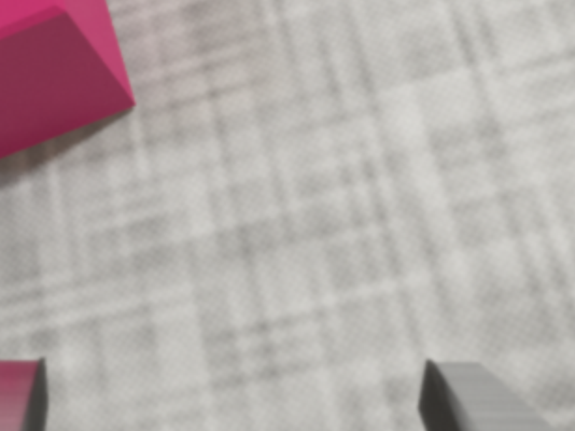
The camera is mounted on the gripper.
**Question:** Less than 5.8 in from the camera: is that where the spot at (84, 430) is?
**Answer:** no

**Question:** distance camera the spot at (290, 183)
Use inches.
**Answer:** approx. 8 in

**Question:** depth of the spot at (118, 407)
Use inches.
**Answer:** approx. 7 in

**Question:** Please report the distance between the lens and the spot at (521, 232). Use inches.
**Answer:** approx. 7 in

